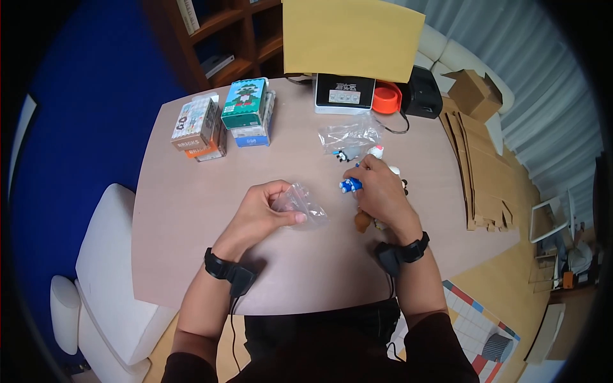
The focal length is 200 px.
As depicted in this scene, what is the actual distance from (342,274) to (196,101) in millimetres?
495

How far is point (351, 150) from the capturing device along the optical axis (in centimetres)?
43.5

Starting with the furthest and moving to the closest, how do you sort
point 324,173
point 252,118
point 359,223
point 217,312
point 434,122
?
point 434,122 → point 324,173 → point 359,223 → point 252,118 → point 217,312

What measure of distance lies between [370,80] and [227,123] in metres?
0.352

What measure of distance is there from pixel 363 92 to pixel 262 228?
15.95 inches

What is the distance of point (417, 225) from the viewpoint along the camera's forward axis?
0.302 m

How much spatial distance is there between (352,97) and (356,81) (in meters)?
0.046

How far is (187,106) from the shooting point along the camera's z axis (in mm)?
349

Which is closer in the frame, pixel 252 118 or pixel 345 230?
pixel 252 118

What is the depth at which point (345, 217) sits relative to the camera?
0.407m

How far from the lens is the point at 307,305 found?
35.0 cm

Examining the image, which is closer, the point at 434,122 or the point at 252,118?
the point at 252,118

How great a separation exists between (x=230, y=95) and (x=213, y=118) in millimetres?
65

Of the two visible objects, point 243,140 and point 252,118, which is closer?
point 252,118

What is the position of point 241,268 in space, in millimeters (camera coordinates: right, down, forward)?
(-106, 106, 283)

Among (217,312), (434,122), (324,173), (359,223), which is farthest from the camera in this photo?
(434,122)

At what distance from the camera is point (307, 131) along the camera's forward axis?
46.5cm

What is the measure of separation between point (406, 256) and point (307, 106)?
1.420 feet

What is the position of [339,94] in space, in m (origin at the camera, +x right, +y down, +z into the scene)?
(0.076, -0.266, 0.439)

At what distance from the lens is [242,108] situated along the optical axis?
34.2 cm

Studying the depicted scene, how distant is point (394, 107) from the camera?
0.455 m

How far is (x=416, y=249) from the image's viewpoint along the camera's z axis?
0.294m

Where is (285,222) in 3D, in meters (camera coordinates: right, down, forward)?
(-0.037, 0.036, 0.319)
